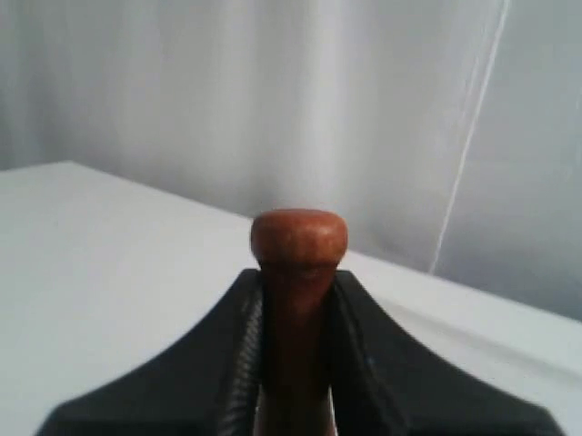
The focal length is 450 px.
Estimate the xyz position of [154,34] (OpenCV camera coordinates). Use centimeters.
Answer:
(-24.5, -29.7, 81.2)

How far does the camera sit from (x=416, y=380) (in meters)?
0.066

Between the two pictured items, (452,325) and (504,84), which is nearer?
(452,325)

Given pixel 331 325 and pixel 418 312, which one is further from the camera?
pixel 418 312

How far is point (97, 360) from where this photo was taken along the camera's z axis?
0.379m

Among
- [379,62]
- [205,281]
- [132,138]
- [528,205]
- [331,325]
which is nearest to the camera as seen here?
[331,325]

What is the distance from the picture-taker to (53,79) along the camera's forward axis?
987mm

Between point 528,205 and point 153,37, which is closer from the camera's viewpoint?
point 528,205

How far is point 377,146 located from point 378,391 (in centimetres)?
62.0

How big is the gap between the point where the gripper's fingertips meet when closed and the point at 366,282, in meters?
0.437

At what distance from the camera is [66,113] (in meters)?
0.996

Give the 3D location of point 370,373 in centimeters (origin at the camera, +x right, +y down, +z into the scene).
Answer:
(1.2, 2.7, 6.9)

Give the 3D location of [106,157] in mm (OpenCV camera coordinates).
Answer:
(-396, -92, 972)

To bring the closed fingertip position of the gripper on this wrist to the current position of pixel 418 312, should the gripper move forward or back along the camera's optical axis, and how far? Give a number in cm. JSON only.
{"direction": "forward", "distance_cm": 35.7}

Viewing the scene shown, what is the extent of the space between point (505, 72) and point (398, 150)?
16.5 centimetres

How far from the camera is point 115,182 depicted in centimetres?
87.5

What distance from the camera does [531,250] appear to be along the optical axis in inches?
23.09

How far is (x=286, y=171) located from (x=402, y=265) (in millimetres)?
241

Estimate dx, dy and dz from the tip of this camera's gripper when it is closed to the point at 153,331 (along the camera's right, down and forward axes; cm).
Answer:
(-13.0, 9.0, 30.2)

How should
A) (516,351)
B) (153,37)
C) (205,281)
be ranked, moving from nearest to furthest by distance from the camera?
(516,351) < (205,281) < (153,37)

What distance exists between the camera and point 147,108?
2.847 ft

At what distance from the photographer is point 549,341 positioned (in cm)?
44.7

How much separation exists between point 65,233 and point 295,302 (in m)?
0.610

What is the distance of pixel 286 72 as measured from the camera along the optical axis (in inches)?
27.65

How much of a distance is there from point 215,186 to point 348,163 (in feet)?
0.916

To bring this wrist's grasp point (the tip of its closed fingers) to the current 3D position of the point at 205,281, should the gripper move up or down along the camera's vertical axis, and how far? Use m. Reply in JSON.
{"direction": "down", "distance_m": 0.061}

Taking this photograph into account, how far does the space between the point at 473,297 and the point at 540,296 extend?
133 mm
